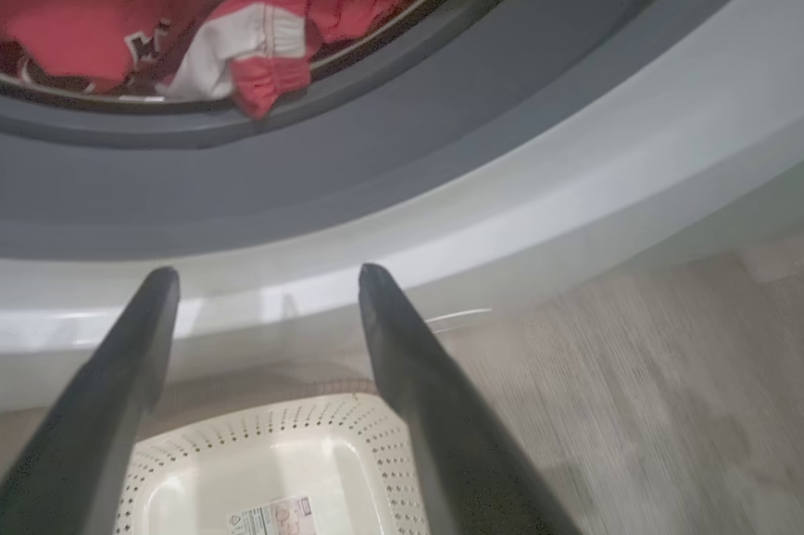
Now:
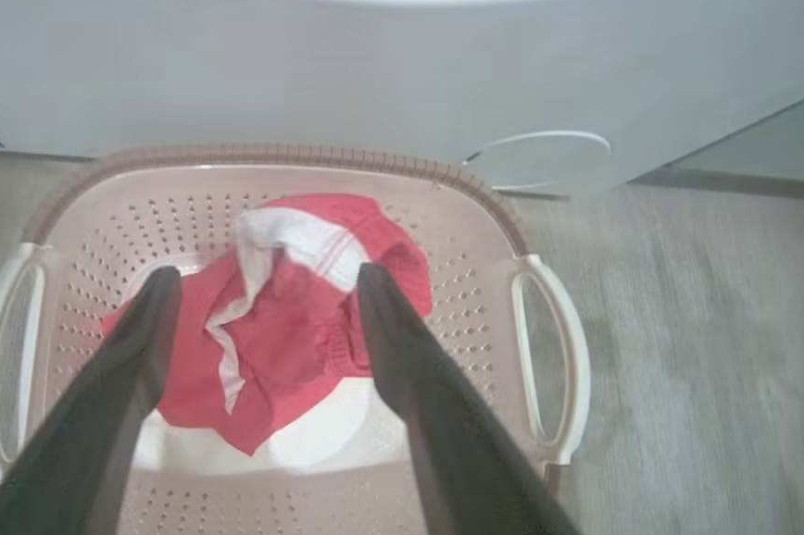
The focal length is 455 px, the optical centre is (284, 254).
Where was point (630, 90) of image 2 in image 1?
[493, 290]
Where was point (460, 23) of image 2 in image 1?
[348, 307]
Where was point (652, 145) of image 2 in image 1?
[534, 296]
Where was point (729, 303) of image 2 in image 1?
[656, 369]
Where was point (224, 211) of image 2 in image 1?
[211, 434]
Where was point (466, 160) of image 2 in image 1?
hidden
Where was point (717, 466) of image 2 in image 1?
[686, 525]
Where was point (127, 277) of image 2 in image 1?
[141, 496]
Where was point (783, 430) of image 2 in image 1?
[735, 473]
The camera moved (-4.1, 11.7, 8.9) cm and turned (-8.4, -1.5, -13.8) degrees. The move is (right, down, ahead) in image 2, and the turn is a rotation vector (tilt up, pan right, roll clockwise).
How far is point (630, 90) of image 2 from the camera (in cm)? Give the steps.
In image 1: (493, 290)
Lens distortion: too large to triangulate
Depth ~ 27.1 cm
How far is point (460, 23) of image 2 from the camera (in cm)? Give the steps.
In image 1: (348, 307)
Lens distortion: small
Without the rotation = (348, 307) rotated by (8.4, 1.5, 13.8) degrees = (353, 256)
Parallax in y = 256 - 23 = 233 px
Pixels from centre = 256 - 254 = 2 px
Depth = (focal length * move down - pixels from centre * move ahead) / parallax = (455 * 11.7 - 2 * 8.9) / 233 = (5323.5 - 17.8) / 233 = 5305.7 / 233 = 22.8 cm
